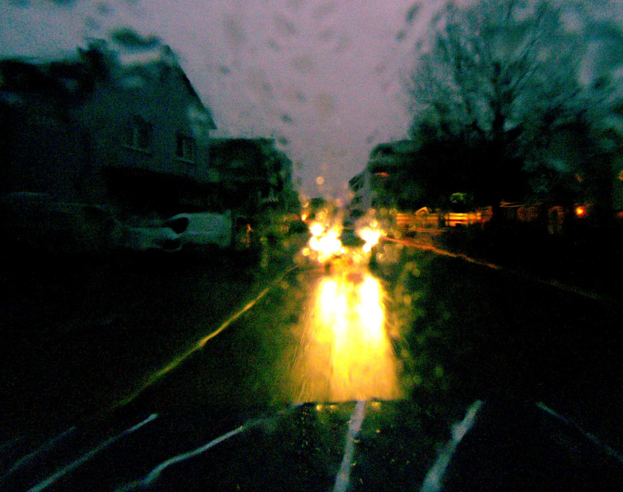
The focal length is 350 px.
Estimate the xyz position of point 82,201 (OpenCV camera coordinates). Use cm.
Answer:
(-789, -158, 1343)

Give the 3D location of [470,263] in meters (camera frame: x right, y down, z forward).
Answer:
(5.80, 0.65, 12.04)

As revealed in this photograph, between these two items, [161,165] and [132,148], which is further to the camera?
[161,165]

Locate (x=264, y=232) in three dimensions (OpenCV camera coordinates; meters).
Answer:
(-3.81, -1.18, 30.23)

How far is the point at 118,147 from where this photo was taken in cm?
1397

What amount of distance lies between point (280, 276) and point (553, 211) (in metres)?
12.1

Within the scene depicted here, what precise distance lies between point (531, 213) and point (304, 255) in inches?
429

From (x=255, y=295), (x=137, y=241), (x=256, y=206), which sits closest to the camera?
(x=255, y=295)

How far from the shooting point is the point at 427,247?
17886 mm

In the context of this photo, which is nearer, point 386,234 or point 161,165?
point 161,165

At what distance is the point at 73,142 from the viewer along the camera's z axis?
13.3 m

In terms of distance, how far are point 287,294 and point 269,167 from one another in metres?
22.2

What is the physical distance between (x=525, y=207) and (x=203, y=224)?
13967 mm

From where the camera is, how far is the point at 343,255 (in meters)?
12.3

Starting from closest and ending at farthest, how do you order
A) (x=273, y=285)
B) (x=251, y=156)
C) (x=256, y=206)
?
(x=273, y=285)
(x=256, y=206)
(x=251, y=156)

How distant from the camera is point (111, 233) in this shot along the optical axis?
1037cm

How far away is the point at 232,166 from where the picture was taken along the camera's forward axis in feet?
99.2

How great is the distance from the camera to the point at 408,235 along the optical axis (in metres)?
23.7

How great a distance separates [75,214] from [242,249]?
4919mm

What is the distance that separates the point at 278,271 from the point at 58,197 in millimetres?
8374

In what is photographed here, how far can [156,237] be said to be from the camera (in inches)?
426

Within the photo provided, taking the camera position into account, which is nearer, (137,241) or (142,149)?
(137,241)

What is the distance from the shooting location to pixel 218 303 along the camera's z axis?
754cm
